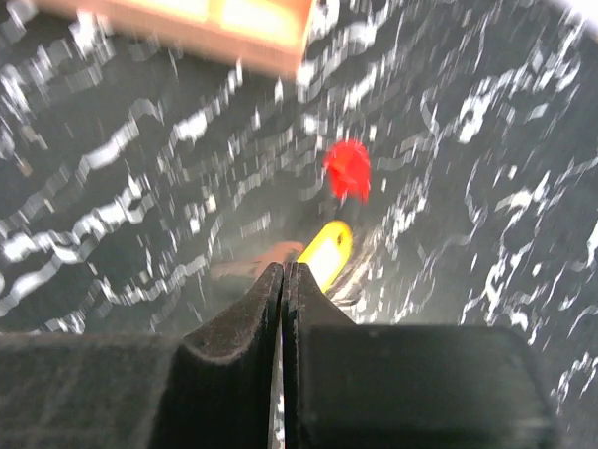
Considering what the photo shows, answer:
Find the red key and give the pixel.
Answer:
[348,168]

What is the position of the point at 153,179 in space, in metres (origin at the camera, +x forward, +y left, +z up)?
(0.314, 0.117, 0.036)

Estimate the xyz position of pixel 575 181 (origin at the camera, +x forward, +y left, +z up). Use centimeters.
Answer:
(35.8, -26.1, 4.1)

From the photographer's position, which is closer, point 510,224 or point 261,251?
point 261,251

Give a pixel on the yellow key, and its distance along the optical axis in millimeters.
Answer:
(326,254), 173 millimeters

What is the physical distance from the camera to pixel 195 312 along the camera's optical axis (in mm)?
297

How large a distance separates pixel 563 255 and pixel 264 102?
0.300m

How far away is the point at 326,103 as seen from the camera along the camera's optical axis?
13.55 inches

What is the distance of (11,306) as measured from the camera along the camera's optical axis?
0.931ft

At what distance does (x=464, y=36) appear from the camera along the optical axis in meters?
0.376

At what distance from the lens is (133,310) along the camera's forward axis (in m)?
0.293

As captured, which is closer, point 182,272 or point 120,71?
point 182,272

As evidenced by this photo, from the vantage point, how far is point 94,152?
12.29 inches

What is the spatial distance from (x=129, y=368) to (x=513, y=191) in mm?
382

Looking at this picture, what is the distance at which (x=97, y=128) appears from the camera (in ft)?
1.038

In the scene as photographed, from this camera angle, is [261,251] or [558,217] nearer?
[261,251]

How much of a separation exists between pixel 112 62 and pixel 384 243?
10.83 inches

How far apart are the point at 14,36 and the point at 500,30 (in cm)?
44.3

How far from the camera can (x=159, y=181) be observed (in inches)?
12.35
